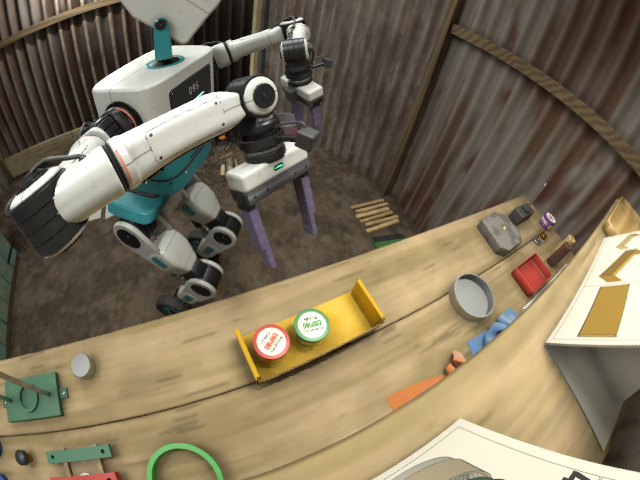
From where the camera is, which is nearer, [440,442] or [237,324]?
[440,442]

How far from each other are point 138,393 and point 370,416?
460 millimetres

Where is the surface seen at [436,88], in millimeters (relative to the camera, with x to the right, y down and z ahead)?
(671, -873, 1410)

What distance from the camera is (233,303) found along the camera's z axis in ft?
1.940

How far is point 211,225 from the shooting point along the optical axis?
45.91 inches

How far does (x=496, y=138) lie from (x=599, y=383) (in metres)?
1.307

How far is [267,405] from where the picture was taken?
0.474 m

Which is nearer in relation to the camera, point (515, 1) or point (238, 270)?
point (515, 1)

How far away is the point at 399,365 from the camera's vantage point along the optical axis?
55.9 cm

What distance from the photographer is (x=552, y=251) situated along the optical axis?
0.862 m

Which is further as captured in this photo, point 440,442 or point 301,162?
point 301,162

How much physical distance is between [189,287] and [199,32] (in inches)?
82.02

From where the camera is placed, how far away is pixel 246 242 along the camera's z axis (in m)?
1.663

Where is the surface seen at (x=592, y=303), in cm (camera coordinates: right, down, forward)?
(36.3, 8.4, 25.5)

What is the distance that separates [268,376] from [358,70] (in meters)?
1.880

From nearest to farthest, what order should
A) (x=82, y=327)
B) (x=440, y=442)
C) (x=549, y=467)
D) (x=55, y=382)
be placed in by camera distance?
(x=549, y=467) → (x=440, y=442) → (x=55, y=382) → (x=82, y=327)

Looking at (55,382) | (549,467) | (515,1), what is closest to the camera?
(549,467)

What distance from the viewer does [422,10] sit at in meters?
1.196

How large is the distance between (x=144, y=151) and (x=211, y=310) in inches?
15.68

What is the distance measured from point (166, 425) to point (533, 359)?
1.942 feet

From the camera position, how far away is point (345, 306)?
626 mm

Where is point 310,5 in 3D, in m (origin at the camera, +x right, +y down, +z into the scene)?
(-0.068, -1.682, 1.590)

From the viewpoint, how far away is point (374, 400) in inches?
19.94
